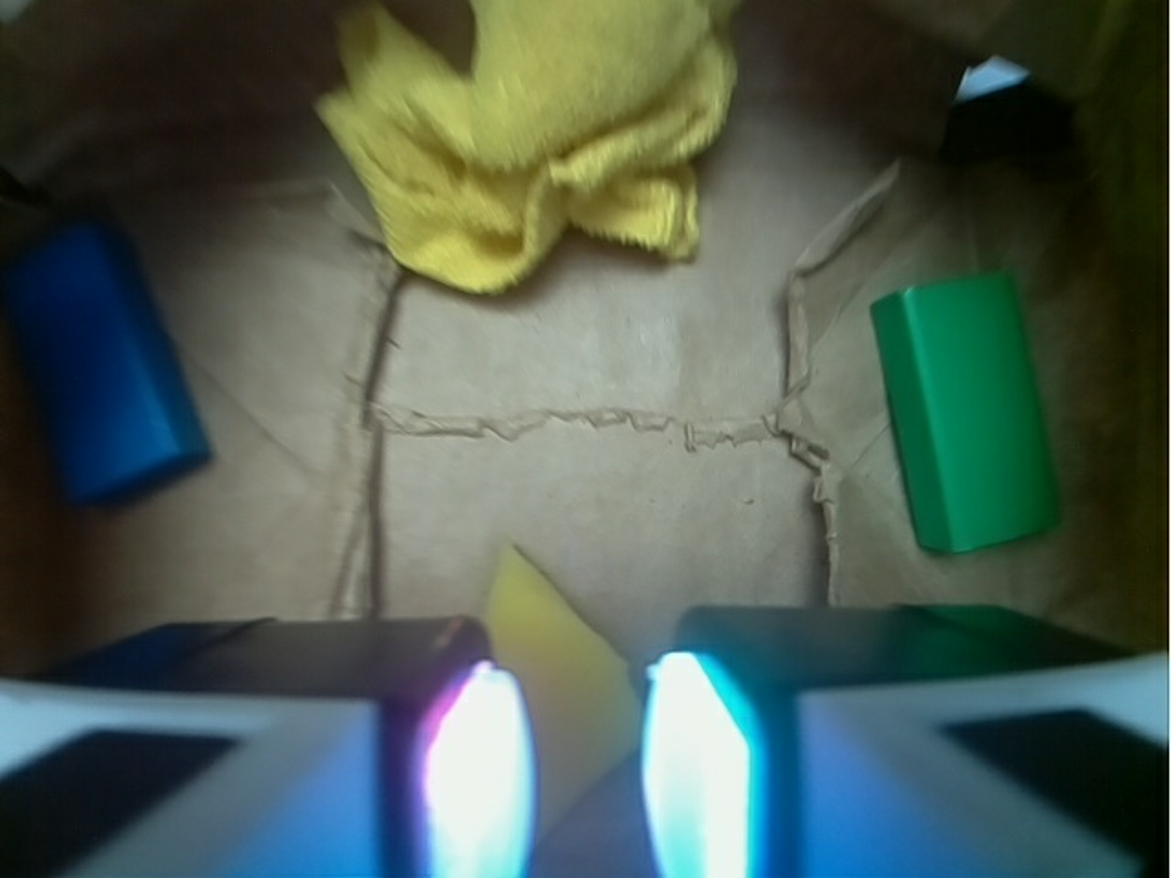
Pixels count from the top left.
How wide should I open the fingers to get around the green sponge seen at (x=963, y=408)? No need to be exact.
The true width of the green sponge seen at (x=963, y=408) is 34 mm.
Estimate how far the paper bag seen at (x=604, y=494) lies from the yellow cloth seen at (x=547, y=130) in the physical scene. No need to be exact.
The real-world distance between the yellow cloth seen at (x=547, y=130) and the paper bag seen at (x=604, y=494) is approximately 81 mm.
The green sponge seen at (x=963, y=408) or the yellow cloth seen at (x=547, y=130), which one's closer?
For the yellow cloth seen at (x=547, y=130) versus the green sponge seen at (x=963, y=408), closer to the camera is the yellow cloth.
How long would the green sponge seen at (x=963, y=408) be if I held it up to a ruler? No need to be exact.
Based on the photo, the length of the green sponge seen at (x=963, y=408) is estimated at 62 mm.
